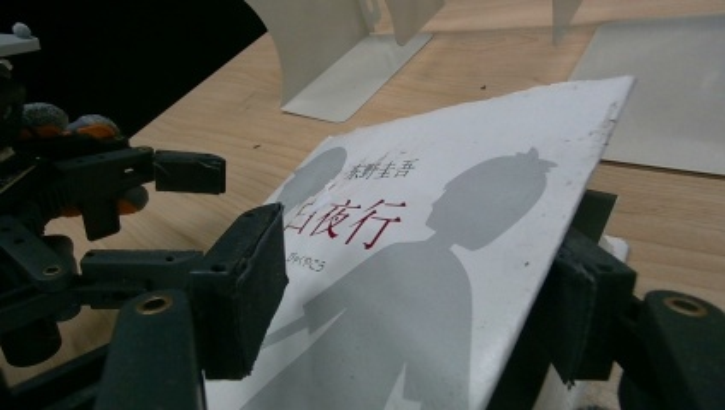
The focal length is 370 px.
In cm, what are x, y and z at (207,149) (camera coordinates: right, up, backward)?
(-14.5, 5.2, -35.0)

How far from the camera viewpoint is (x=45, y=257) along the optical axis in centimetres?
13.1

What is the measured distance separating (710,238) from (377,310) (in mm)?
136

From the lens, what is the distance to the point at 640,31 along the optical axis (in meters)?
0.23

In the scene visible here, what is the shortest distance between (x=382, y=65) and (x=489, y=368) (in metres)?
0.31

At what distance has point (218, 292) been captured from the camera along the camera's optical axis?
0.06 m

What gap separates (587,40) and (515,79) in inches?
2.14

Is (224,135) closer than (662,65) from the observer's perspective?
No

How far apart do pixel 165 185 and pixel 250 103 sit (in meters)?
0.20

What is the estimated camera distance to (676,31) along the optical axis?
21.2 cm

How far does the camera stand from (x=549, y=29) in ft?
0.88

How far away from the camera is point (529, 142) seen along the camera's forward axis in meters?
0.09

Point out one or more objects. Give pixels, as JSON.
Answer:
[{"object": "cover", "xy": [479, 171]}]

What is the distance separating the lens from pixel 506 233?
0.252ft

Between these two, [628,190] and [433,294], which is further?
[628,190]

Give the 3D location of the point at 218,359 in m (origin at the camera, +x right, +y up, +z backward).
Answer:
(-0.026, -0.028, -0.067)

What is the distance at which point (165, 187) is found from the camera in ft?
0.71

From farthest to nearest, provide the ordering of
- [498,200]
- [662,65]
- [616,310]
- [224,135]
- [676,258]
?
[224,135] > [662,65] > [676,258] > [498,200] > [616,310]
